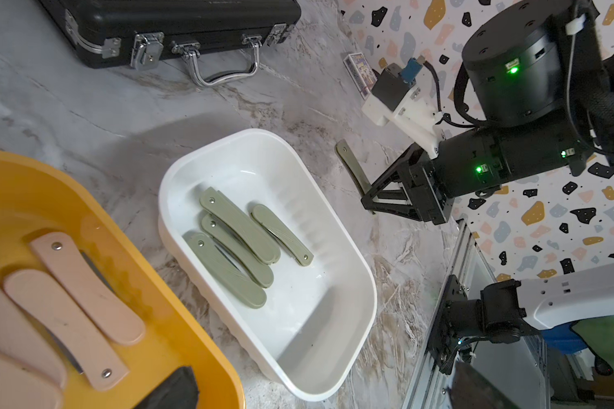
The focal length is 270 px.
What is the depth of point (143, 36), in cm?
25.2
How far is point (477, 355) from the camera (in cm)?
60.1
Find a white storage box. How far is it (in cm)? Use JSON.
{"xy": [317, 328], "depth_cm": 33.7}
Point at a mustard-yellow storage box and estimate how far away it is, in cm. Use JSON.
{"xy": [0, 171], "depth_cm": 16.2}
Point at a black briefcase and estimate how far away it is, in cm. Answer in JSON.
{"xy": [157, 6], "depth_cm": 25.2}
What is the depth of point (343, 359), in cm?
28.8
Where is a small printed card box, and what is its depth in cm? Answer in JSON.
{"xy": [360, 72], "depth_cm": 57.1}
